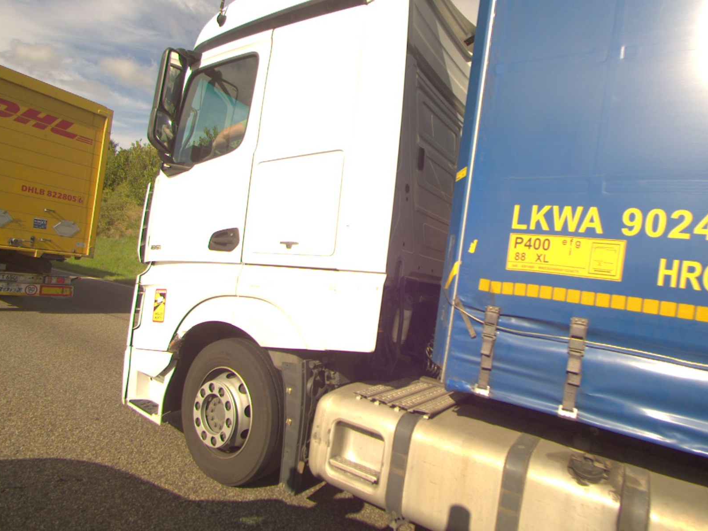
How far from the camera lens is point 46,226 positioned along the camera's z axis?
8332mm

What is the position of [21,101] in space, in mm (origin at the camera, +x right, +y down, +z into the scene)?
(-5621, -2681, 7840)

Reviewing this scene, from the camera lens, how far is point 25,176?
26.3ft

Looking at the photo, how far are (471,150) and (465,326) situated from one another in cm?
84

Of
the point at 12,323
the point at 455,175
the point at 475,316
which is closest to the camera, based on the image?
the point at 475,316

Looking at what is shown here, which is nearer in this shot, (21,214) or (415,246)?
(415,246)

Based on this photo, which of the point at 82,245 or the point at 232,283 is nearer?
the point at 232,283

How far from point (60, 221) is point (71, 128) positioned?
167 centimetres

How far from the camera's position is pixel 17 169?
7918 millimetres

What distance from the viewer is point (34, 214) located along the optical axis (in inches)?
322

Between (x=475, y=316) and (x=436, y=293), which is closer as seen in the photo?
(x=475, y=316)

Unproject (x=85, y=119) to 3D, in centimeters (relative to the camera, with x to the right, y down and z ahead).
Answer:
(-505, -266, 867)

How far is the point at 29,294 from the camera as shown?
8481 millimetres

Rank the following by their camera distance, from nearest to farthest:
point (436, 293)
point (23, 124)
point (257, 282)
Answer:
point (257, 282) < point (436, 293) < point (23, 124)

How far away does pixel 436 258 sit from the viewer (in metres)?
3.40

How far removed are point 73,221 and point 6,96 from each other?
7.11 ft

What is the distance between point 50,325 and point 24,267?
224 centimetres

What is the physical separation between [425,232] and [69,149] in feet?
26.4

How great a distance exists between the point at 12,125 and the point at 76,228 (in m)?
1.90

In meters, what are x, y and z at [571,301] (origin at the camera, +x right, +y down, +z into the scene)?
(1.07, 0.17, 2.08)

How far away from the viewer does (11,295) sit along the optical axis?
820cm

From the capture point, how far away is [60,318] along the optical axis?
8340mm

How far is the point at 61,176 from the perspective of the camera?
846 centimetres
